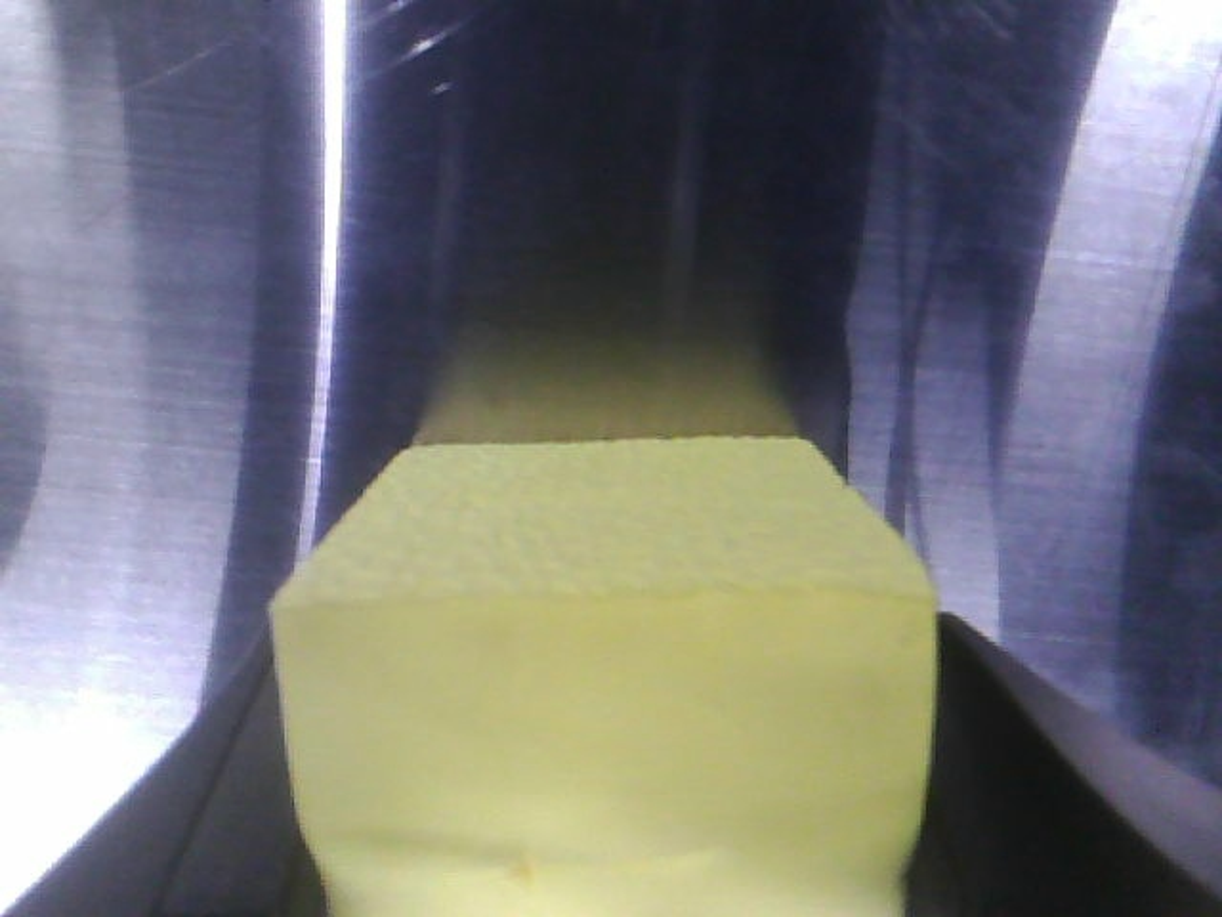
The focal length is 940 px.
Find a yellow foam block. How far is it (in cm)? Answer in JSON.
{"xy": [600, 679], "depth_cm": 7.2}
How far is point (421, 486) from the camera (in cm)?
9.7
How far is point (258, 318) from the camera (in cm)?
13.8
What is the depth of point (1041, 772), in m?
0.074
